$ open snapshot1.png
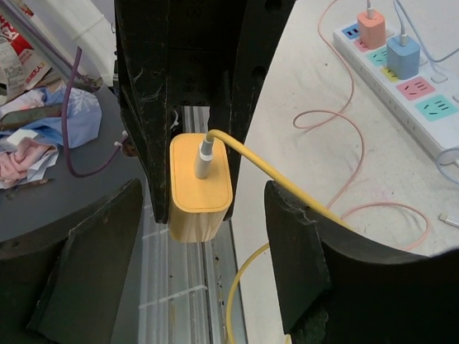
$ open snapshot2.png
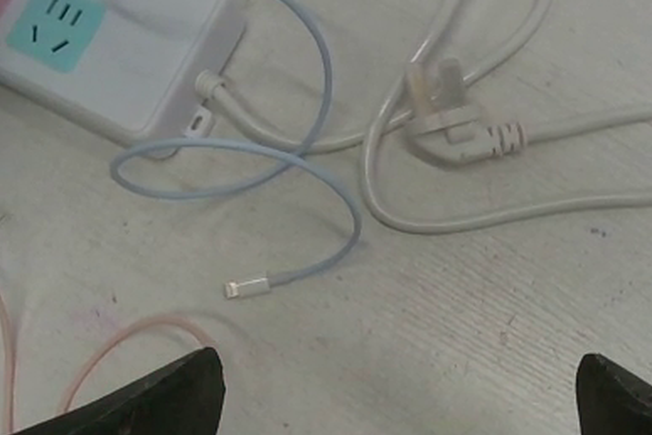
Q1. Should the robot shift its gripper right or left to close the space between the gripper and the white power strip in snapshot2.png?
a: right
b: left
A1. b

